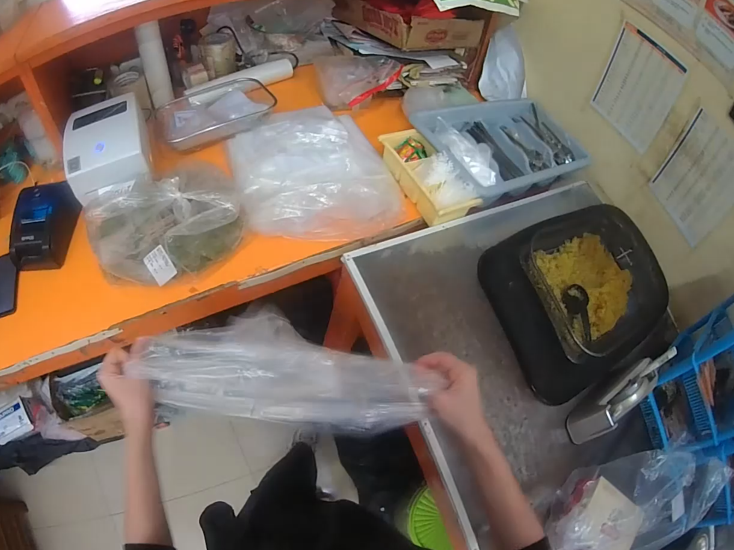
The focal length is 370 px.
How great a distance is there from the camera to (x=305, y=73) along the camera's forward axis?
3.233ft

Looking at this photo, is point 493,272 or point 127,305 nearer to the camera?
point 127,305

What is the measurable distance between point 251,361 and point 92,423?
34.40 inches

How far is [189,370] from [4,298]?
0.541 metres

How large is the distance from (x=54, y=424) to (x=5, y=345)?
0.572 m

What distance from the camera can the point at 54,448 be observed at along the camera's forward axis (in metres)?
0.838

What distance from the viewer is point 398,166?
77.1 centimetres

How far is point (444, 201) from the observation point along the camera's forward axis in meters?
0.695

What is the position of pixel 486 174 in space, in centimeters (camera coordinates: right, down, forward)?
(27.9, -22.1, 79.4)

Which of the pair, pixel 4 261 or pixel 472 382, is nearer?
pixel 472 382

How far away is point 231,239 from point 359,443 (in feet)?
2.711

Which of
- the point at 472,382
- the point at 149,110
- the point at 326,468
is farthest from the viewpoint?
the point at 326,468

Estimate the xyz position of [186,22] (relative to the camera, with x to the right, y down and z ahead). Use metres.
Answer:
(-0.453, -0.708, 0.761)

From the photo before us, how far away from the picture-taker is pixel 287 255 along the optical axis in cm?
66.1

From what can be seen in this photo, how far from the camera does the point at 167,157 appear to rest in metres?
0.727

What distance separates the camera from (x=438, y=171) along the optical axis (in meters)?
0.726

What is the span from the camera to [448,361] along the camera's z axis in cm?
42.1

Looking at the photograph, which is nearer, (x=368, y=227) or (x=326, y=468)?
(x=368, y=227)

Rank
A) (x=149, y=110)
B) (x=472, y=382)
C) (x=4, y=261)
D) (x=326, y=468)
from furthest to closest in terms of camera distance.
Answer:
(x=326, y=468), (x=149, y=110), (x=4, y=261), (x=472, y=382)

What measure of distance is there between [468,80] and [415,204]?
0.658 m

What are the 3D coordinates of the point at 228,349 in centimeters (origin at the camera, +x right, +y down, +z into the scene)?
(-15.4, 8.6, 39.4)

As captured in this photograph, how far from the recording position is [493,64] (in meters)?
1.028

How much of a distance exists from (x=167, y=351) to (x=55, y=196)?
1.549 ft
